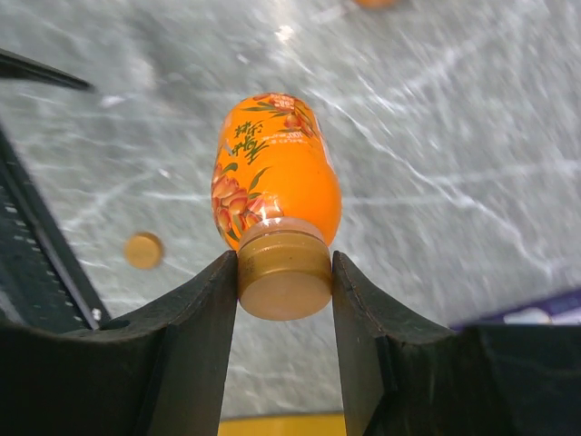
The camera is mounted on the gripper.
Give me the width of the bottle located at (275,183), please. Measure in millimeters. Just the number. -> 62
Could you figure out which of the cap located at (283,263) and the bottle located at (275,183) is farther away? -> bottle
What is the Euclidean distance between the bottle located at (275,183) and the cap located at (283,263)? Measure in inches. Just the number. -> 1.6
